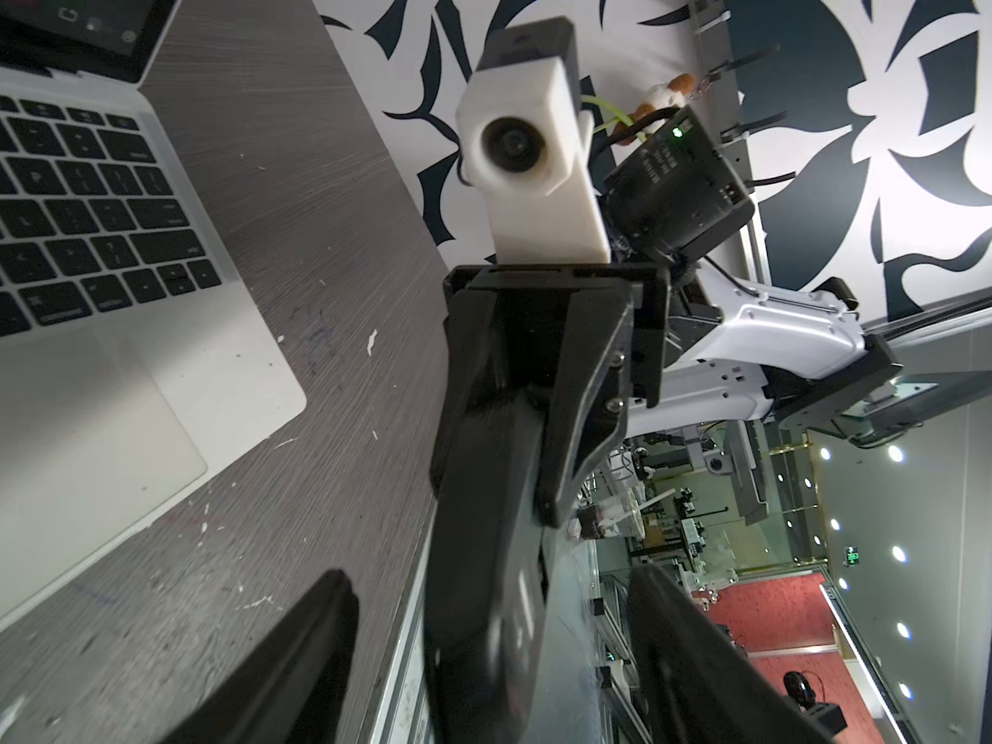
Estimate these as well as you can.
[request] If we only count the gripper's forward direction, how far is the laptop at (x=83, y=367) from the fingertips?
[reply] 10.8 centimeters
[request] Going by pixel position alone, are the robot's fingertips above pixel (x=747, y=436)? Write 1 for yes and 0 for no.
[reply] 0
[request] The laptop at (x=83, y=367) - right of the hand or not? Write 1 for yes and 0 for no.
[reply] 0
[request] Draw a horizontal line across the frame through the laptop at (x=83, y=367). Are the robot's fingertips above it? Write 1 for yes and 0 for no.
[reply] 0
